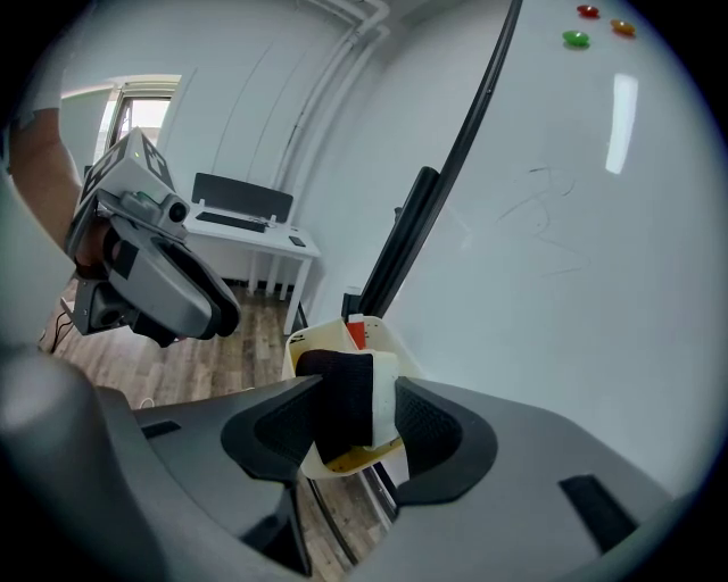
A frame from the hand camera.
what depth is pixel (x=463, y=282) at
Report lengths in inches. Roughly is fine. Answer: About 5 inches.
Where in the image can you see the eraser? Answer: (x=340, y=399)
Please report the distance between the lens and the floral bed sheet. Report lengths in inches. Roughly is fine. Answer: I don't see a floral bed sheet.
